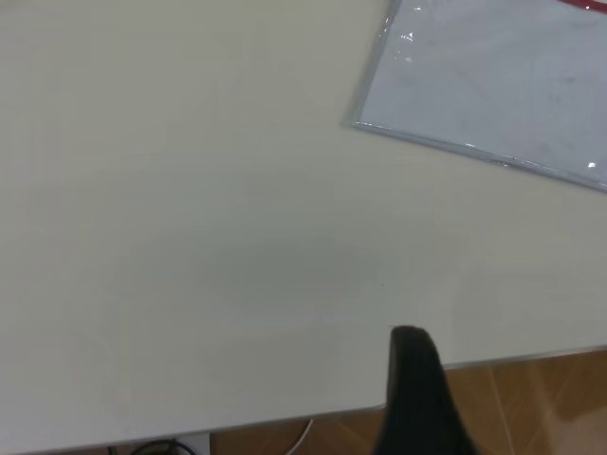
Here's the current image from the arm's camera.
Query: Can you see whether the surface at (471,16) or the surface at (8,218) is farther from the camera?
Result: That would be the surface at (471,16).
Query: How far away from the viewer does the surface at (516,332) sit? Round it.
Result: Around 48 centimetres.
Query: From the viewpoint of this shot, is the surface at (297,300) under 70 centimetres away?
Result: yes
